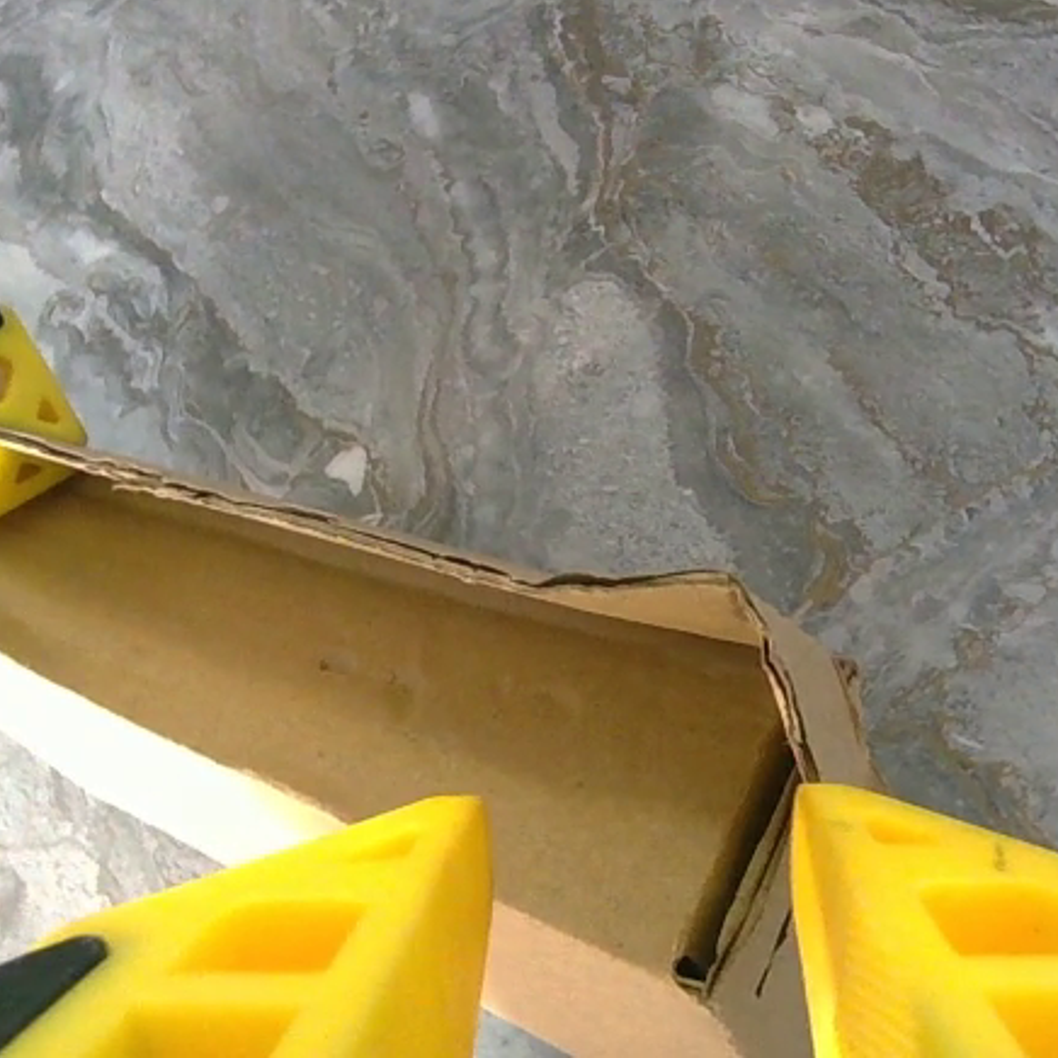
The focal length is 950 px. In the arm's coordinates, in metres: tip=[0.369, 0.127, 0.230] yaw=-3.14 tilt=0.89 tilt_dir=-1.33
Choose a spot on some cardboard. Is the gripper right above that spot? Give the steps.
Cardboard: pixel (253, 670)
Spot straight below the gripper: (713, 848)
Gap right in the image ≈ -0.082 m
Gap up in the image ≈ 0.031 m
Image right, in the arm's axes = (cos(yaw), sin(yaw)) = (cos(-3.14), sin(-3.14)) = (-1.000, -0.002)
Image up, in the arm's axes = (-sin(yaw), cos(yaw)) = (0.002, -1.000)
Move = gap right · image right + gap up · image up = -0.082 · (-1.000, -0.002) + 0.031 · (0.002, -1.000) = (0.082, -0.031) m
Goal = tip + move = (0.369, 0.127) + (0.082, -0.031) = (0.451, 0.096) m
Distance to move = √(0.082² + (-0.031)²) = 0.088 m
Lined up (within 0.02 m)? 0.088 ≥ 0.02, so no
